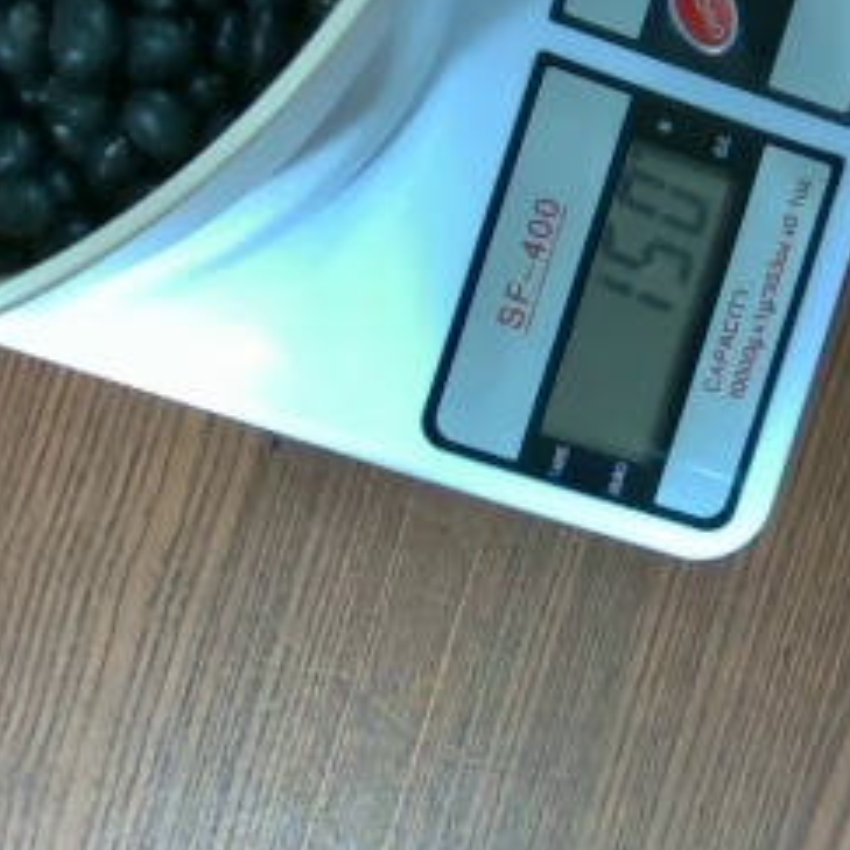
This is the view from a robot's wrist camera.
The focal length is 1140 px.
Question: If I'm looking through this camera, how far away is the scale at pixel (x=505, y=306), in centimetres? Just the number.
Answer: 18.8

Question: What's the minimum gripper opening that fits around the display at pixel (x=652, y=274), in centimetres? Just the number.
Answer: 2.0

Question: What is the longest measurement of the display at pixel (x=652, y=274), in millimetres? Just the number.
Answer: 51

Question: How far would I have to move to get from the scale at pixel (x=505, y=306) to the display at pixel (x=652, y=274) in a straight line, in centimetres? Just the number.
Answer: 2.5

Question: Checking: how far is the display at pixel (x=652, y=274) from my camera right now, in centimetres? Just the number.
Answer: 19.1

